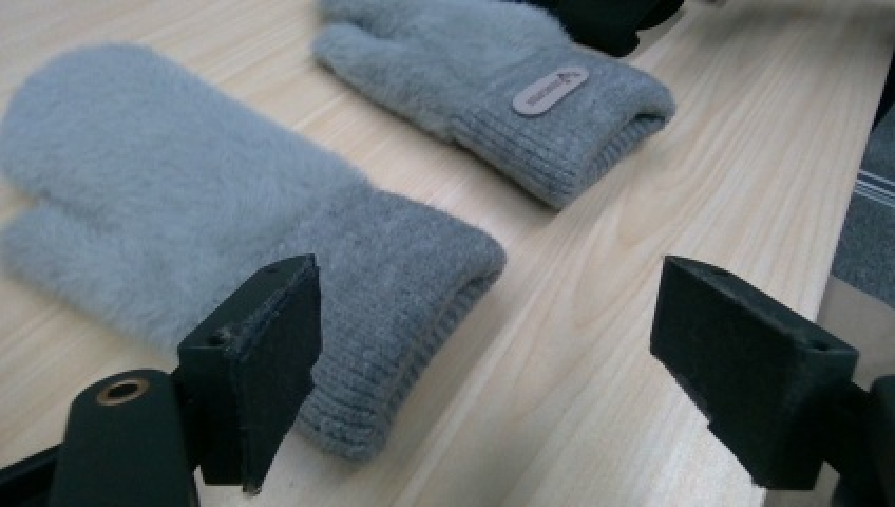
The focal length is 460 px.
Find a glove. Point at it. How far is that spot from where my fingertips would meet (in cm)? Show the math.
Where the fingertips would meet: pixel (486, 284), depth ≈ 11.4 cm
Glove: pixel (184, 193), depth ≈ 17.5 cm
Ahead = object depth - fingertip depth = 17.5 - 11.4 = 6.1 cm
Right of the fingertips ≈ -11.1 cm
Down from the fingertips ≈ -3.1 cm
Distance = sqrt(ahead^2 + right^2 + down^2) = sqrt(6.1^2 + (-11.1)^2 + (-3.1)^2) = 13.0 cm
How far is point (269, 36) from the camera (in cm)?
27.2
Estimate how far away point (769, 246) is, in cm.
18.0
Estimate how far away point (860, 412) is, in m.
0.062
